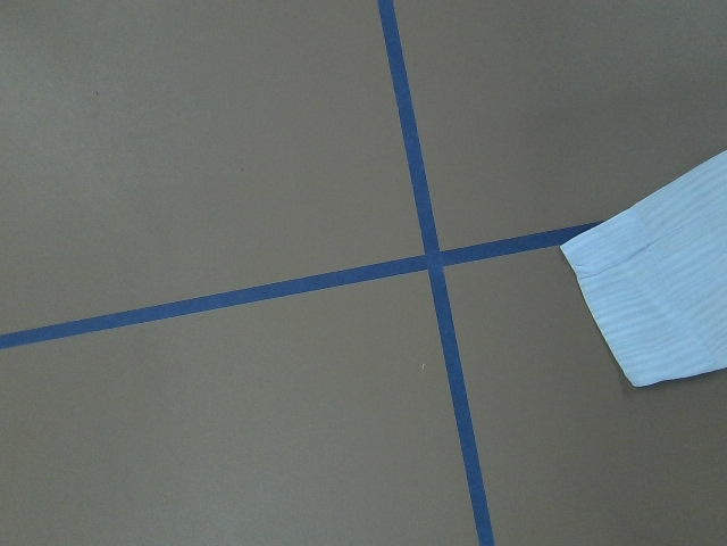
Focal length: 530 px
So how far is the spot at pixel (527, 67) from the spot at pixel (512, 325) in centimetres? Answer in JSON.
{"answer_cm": 16.5}
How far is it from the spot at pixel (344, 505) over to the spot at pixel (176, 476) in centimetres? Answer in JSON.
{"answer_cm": 11.9}
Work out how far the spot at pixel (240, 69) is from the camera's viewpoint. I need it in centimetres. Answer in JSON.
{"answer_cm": 35.7}
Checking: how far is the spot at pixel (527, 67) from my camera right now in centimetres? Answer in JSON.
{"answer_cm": 33.7}
